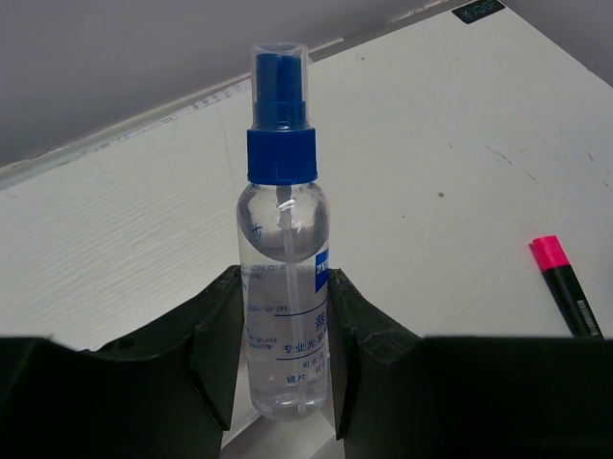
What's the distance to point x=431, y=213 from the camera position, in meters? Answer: It's about 0.386 m away.
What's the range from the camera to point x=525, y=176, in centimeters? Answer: 43.6 cm or so.
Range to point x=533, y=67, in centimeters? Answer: I'd say 54.3 cm.
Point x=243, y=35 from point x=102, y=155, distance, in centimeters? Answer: Best guess: 19.0 cm.
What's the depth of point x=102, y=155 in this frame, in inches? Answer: It's about 13.5 in away.
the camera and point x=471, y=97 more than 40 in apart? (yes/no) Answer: No.
